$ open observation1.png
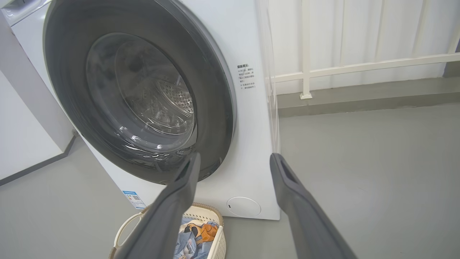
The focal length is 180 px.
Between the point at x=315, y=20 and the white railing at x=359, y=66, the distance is 0.353 m.
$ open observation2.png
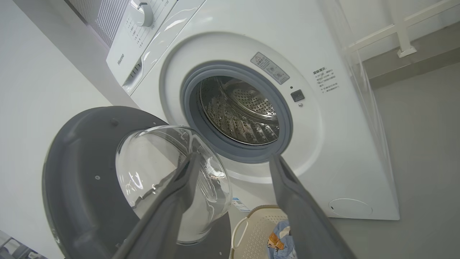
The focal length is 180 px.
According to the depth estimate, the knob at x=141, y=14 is 0.346 m from the camera.
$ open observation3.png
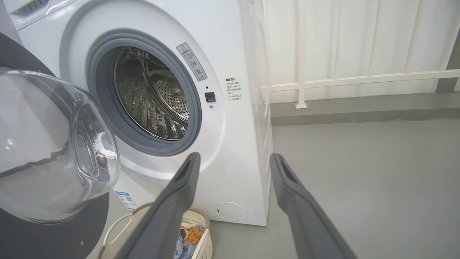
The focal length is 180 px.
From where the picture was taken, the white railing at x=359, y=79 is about 0.962 m away.
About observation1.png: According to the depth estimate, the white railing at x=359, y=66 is 0.936 m from the camera.
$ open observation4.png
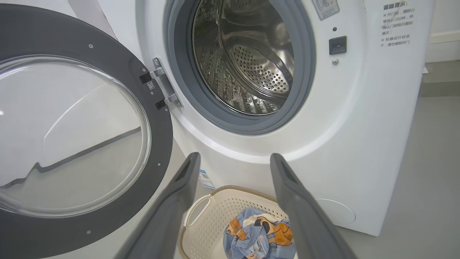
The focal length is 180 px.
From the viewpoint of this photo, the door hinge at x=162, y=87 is 0.440 m away.
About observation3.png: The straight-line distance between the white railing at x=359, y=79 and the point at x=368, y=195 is 0.687 m.
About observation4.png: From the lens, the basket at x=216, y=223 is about 0.512 m away.
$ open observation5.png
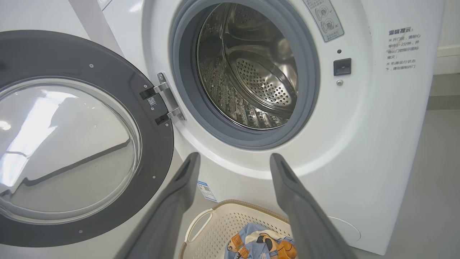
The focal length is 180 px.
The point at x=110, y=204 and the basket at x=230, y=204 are 0.304 m apart.
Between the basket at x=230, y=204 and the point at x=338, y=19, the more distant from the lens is the basket at x=230, y=204.
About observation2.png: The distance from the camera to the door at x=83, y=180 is 0.226 m.
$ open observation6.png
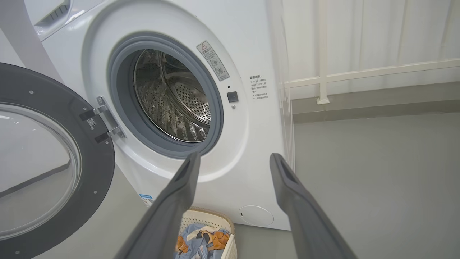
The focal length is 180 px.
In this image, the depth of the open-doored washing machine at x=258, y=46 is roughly 0.281 m.
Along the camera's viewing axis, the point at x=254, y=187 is 0.453 m out.
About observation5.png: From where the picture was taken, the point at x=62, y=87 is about 0.316 m away.
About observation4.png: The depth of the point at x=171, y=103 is 0.490 m.
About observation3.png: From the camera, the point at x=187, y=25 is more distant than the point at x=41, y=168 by 0.071 m.
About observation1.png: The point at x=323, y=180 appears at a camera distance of 0.635 m.
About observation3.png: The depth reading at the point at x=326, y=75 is 1.016 m.
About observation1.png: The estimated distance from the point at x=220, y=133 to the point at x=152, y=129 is 0.255 m.
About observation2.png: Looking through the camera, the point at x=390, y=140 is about 0.628 m away.
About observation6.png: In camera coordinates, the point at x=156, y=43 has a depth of 0.346 m.
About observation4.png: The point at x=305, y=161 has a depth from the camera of 0.353 m.
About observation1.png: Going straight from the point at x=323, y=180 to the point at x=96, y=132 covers 0.758 m.
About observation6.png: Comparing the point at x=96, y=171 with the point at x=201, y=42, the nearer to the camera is the point at x=201, y=42.
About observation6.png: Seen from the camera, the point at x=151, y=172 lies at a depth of 0.558 m.
